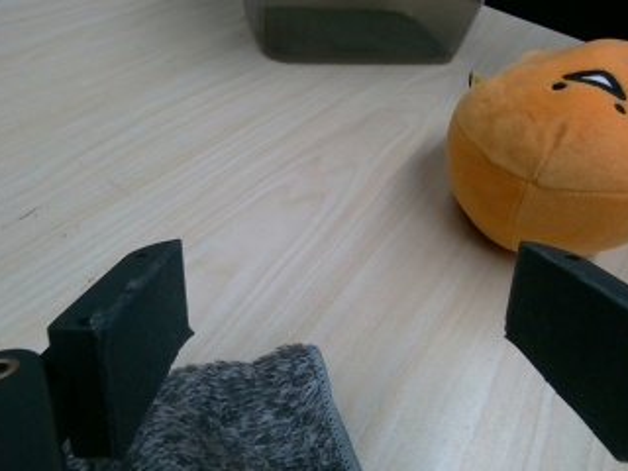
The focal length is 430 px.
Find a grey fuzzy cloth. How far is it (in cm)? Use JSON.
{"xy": [242, 417], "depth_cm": 15.6}
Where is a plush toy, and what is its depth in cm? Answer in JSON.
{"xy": [585, 136], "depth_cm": 18.0}
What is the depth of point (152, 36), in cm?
37.5
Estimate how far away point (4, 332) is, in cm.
18.1
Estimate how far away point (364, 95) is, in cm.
35.5
